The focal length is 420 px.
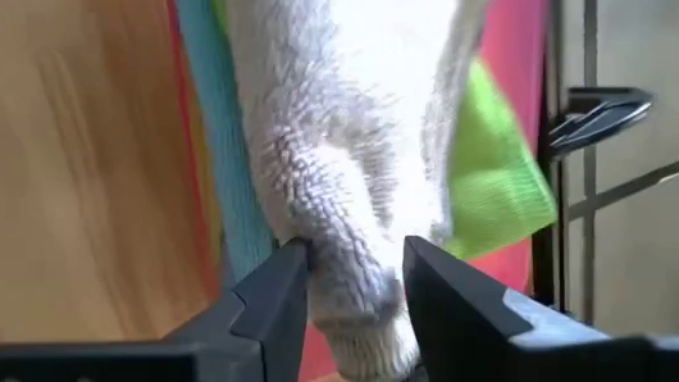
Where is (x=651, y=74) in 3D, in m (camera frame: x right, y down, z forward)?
(1.317, -0.491, 1.804)

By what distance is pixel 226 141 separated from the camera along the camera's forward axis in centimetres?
15.1

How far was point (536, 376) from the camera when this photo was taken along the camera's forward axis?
0.054m

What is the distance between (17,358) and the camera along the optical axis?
34 mm

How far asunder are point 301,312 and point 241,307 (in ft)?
0.083

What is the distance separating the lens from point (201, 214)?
0.224 metres

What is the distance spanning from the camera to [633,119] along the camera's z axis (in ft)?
1.053

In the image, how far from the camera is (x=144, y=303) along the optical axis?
221 mm

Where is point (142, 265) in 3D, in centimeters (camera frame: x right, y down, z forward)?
(-10.6, 4.0, 21.7)

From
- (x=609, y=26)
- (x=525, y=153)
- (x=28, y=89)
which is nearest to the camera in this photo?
(x=28, y=89)

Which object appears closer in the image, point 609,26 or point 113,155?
point 113,155

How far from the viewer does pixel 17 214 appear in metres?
0.186

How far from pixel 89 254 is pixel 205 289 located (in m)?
0.064

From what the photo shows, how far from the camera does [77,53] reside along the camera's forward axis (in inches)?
7.21

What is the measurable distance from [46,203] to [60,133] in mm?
34

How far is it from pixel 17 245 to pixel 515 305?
21.7 cm

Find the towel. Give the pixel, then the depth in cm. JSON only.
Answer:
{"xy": [343, 291], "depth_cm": 10.5}

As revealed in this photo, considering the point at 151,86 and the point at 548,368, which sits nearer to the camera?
the point at 548,368
